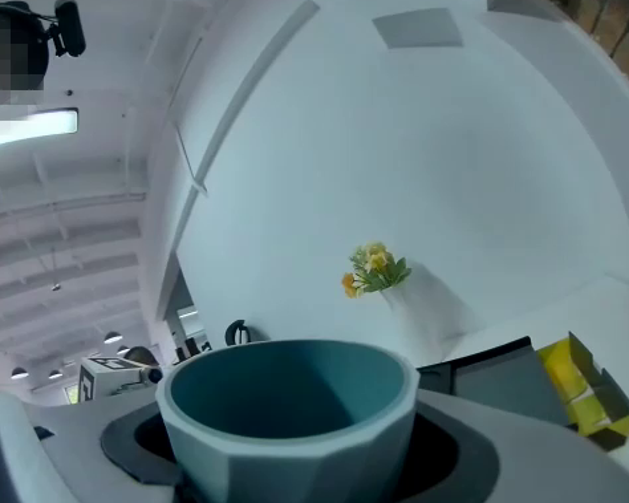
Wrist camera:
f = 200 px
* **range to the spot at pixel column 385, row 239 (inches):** 24.0
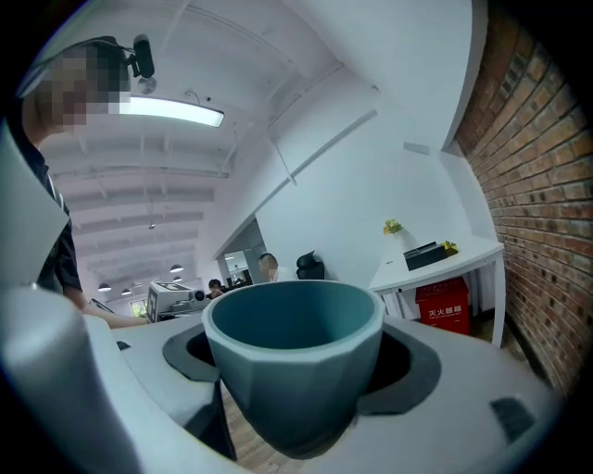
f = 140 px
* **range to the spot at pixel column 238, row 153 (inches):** 94.1
